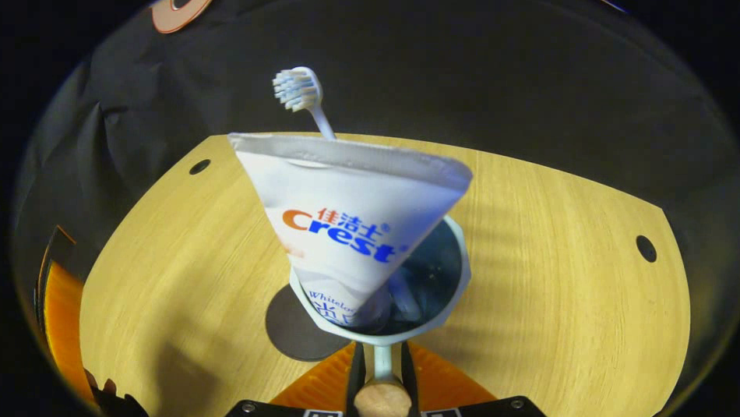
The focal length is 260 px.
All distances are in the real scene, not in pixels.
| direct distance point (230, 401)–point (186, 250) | 23 centimetres |
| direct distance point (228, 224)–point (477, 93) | 38 centimetres |
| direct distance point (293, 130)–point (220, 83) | 20 centimetres |
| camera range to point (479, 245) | 24 centimetres |
